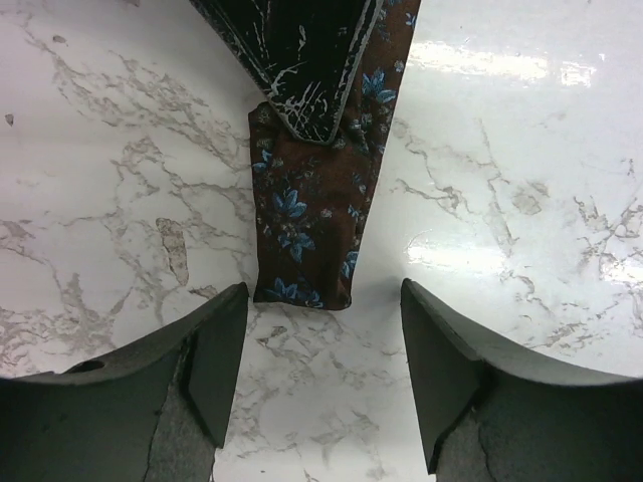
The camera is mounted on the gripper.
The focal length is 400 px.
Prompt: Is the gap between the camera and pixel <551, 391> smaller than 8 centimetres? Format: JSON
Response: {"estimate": true}

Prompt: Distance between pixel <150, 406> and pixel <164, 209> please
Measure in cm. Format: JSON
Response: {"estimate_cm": 9.2}

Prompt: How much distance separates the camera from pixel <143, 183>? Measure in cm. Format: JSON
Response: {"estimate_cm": 14.3}

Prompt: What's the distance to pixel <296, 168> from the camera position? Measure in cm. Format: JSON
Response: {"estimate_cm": 13.3}

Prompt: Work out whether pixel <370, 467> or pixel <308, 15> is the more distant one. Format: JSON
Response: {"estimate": "pixel <370, 467>"}

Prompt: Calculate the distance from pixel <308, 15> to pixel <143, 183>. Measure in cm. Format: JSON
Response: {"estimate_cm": 8.6}

